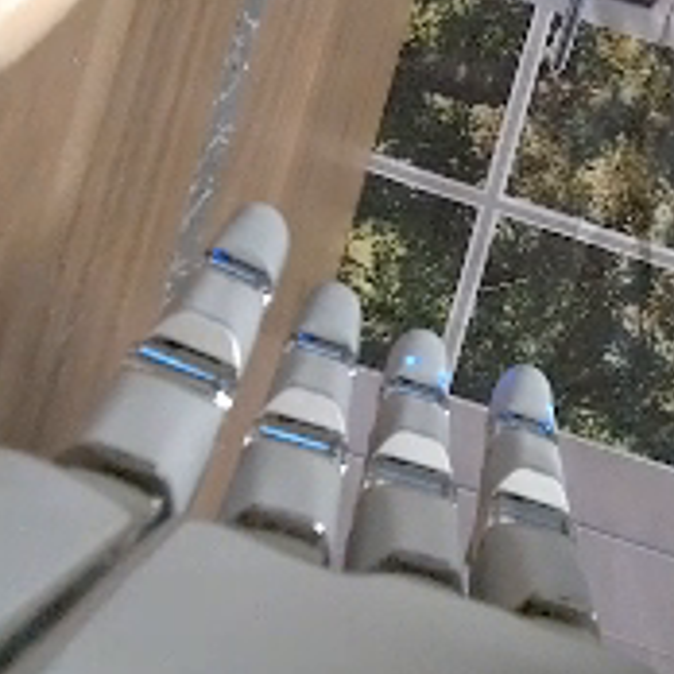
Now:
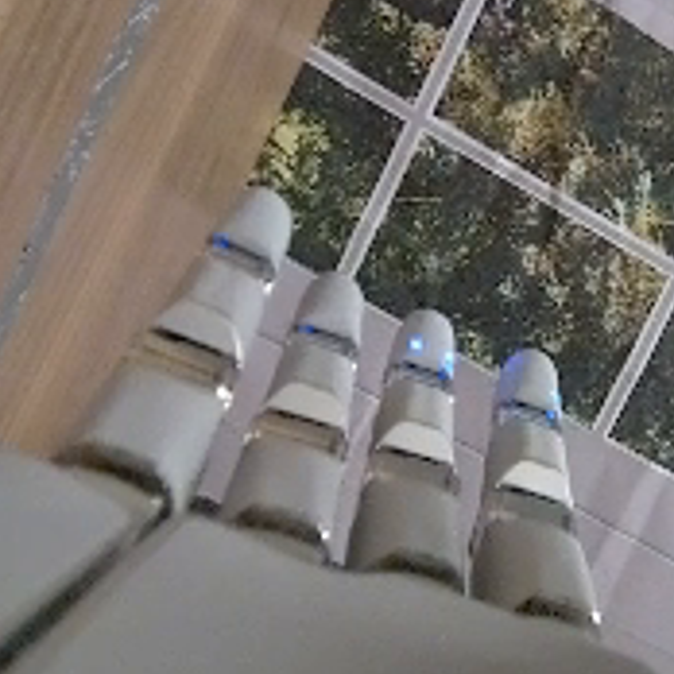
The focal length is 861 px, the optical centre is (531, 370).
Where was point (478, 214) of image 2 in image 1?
[569, 286]
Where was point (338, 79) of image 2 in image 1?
[403, 181]
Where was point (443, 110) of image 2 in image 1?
[515, 187]
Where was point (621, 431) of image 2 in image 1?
out of view
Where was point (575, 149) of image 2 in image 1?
[657, 196]
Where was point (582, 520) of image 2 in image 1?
out of view
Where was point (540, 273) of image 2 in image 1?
[644, 332]
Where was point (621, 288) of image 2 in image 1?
out of view
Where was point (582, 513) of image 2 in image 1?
out of view
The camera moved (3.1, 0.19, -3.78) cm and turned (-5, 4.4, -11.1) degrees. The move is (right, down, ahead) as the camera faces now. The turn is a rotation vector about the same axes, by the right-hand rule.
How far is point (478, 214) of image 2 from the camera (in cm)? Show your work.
Match in image 1: (569, 286)
Lens distortion: small, but non-square pixels can throw off triangulation
Estimated depth ≈ 56.8 cm
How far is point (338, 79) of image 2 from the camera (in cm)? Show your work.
Match in image 1: (403, 181)
Lens distortion: small, but non-square pixels can throw off triangulation
Estimated depth ≈ 55.3 cm
